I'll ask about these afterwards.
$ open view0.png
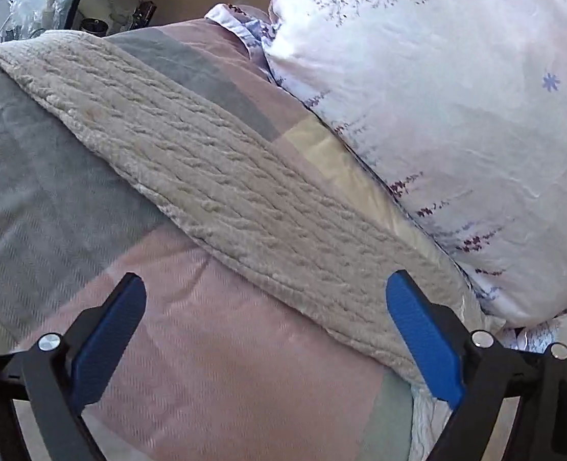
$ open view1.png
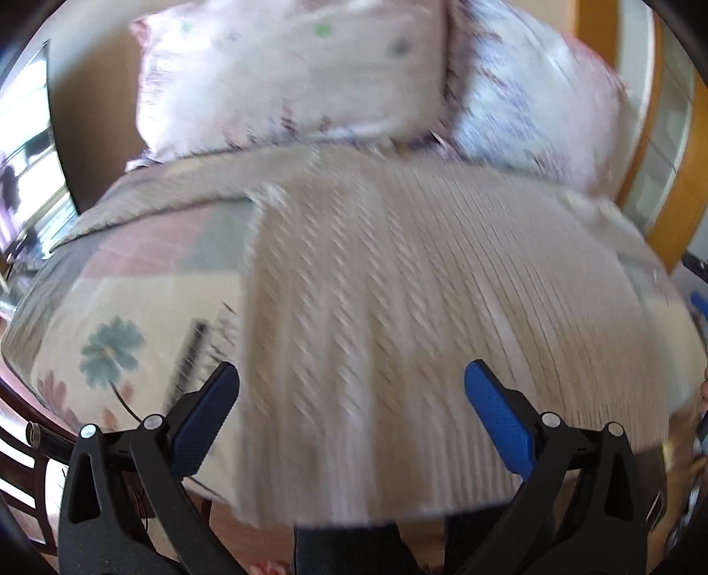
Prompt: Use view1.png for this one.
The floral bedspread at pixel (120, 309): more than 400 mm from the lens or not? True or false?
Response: False

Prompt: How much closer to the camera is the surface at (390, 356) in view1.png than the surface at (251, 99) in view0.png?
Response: 89 mm

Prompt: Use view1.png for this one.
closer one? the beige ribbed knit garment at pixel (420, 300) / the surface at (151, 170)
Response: The beige ribbed knit garment at pixel (420, 300)

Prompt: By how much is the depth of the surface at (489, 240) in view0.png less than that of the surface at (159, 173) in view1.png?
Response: 66 mm

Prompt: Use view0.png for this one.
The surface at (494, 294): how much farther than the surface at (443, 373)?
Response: Approx. 265 mm

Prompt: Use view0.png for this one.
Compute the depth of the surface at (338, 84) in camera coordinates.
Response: Approx. 279 mm

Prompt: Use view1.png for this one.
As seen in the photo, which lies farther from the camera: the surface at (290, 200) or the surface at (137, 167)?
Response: The surface at (137, 167)

